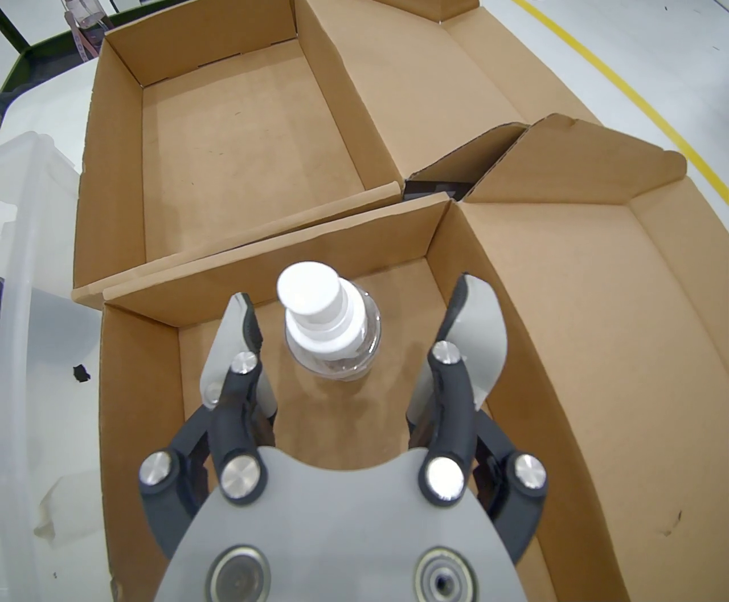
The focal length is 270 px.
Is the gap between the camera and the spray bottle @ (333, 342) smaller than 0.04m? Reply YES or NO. NO.
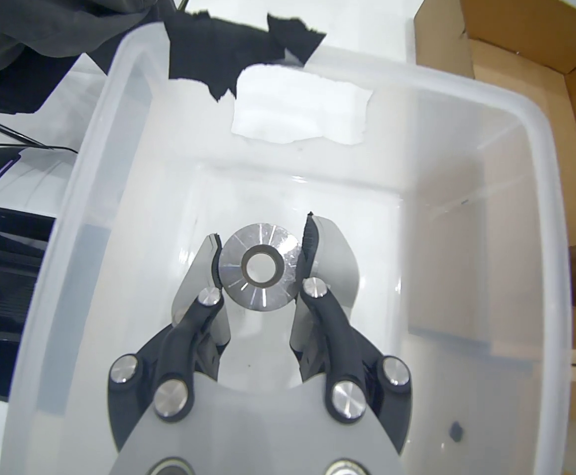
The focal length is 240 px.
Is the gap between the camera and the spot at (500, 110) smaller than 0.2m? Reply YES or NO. YES.
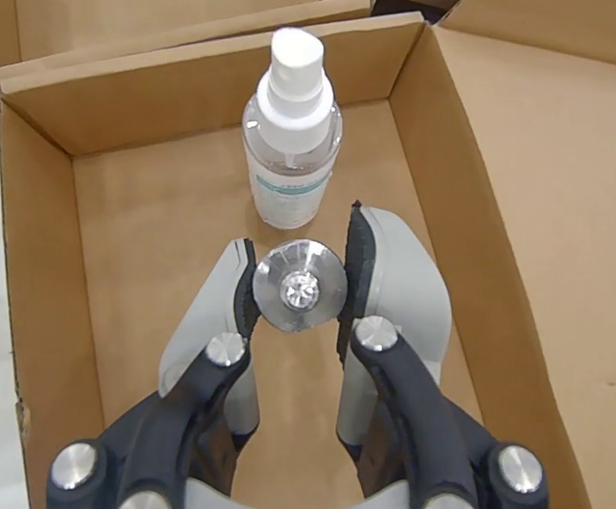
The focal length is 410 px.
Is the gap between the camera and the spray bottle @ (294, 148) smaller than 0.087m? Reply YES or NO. NO.
